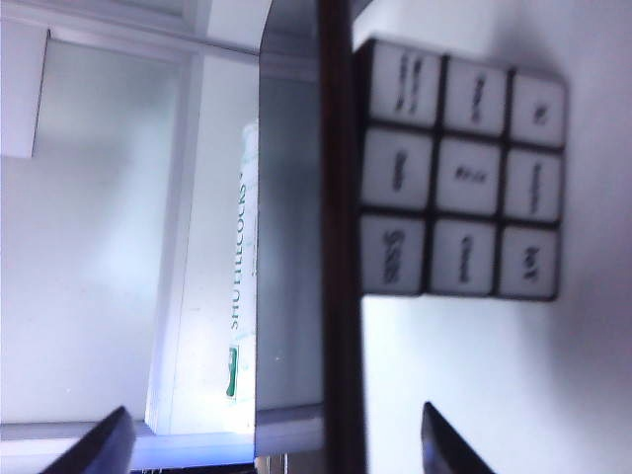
### Please report the distance between the lens and the phone at 341,248.
A. 2.9 cm B. 6.0 cm C. 8.7 cm D. 4.1 cm
C.

### left or right to line up w/ the phone at 341,248?
A. right B. left
A.

